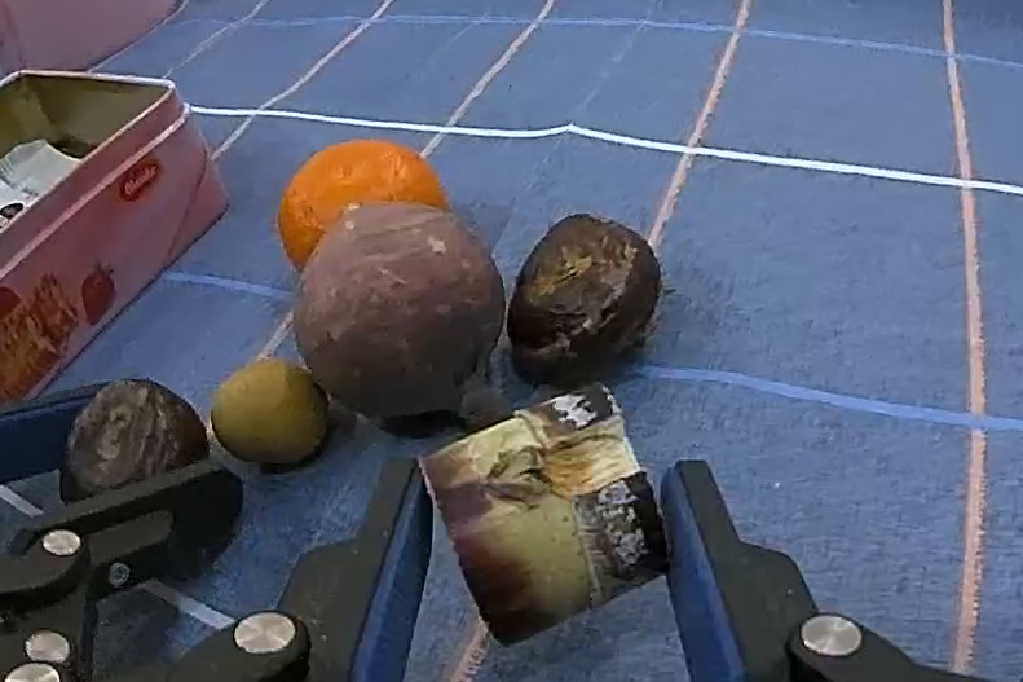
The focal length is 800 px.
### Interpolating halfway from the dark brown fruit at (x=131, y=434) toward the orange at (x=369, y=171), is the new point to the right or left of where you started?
right

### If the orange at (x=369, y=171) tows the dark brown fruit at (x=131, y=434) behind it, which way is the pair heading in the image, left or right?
right

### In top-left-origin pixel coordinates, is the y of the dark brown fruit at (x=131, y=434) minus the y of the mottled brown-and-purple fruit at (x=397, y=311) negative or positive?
positive

